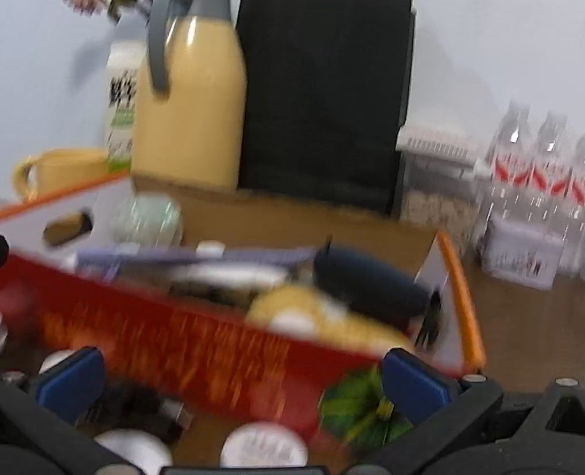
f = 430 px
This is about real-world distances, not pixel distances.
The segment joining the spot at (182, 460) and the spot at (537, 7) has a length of 695 mm.
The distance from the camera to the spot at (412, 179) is 522 mm.
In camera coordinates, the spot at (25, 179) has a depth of 479 mm.
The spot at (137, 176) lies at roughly 431 mm from the camera.
